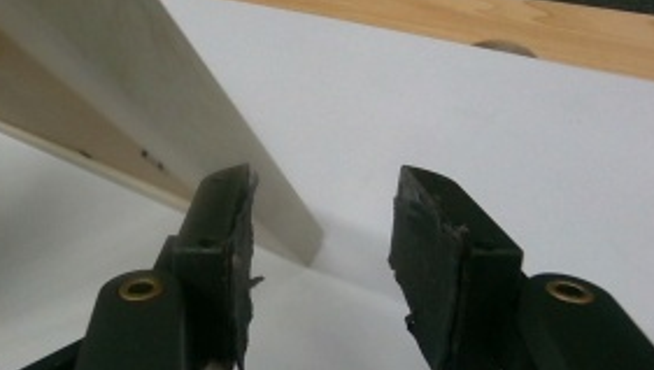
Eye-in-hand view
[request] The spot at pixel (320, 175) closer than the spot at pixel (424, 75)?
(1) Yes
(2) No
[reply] 1
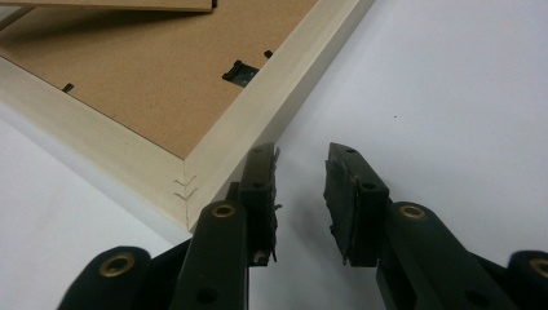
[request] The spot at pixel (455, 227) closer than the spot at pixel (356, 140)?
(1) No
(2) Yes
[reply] 2
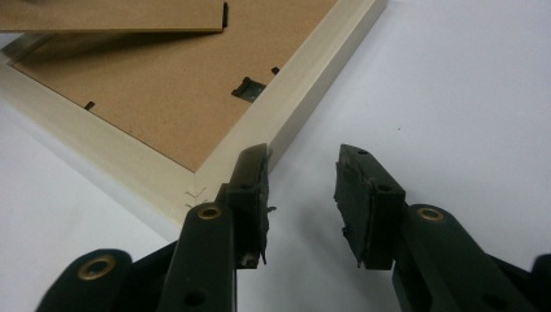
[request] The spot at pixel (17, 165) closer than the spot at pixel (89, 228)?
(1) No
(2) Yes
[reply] 1
